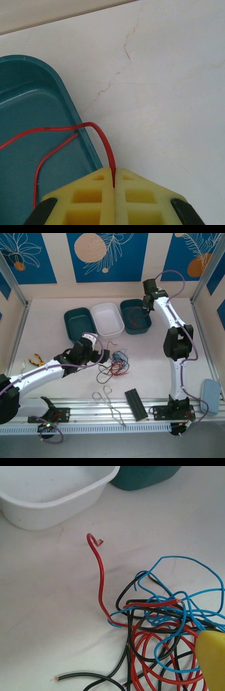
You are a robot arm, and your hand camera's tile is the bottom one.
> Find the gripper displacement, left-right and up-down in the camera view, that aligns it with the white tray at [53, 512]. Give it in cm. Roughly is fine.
I'd say 4 centimeters left and 3 centimeters up.
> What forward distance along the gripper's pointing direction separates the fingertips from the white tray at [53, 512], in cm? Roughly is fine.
Around 15 centimeters forward.
